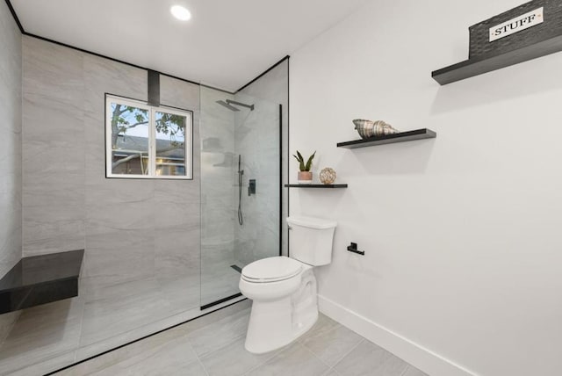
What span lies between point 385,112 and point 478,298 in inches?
47.4

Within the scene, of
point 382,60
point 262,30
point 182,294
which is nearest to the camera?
point 382,60

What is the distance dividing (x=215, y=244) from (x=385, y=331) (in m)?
1.60

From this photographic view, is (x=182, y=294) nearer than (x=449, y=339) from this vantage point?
No

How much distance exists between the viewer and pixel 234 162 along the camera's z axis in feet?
7.83

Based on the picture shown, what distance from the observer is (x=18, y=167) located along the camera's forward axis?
1970 millimetres

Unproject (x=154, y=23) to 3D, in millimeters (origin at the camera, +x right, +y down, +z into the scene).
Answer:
(-1054, -1368, 1939)

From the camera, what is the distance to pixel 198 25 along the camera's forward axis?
1971 millimetres

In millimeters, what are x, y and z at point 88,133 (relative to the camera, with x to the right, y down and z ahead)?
(-1948, -555, 2359)

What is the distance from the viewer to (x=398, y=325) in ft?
5.04

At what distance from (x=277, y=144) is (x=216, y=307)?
1684mm

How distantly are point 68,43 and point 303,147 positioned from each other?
8.00ft

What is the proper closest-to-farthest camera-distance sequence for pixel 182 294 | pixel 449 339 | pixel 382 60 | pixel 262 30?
pixel 449 339
pixel 382 60
pixel 262 30
pixel 182 294

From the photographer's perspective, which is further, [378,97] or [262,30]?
[262,30]

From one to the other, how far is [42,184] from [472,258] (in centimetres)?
336

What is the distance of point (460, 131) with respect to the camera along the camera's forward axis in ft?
4.17

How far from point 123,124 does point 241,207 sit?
166 cm

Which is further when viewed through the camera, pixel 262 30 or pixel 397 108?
pixel 262 30

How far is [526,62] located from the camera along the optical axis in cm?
108

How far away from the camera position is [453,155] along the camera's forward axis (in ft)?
4.26

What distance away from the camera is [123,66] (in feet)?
8.34

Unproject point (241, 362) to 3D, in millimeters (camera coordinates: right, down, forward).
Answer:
(-248, 1106, 1481)

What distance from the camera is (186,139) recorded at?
9.85 feet
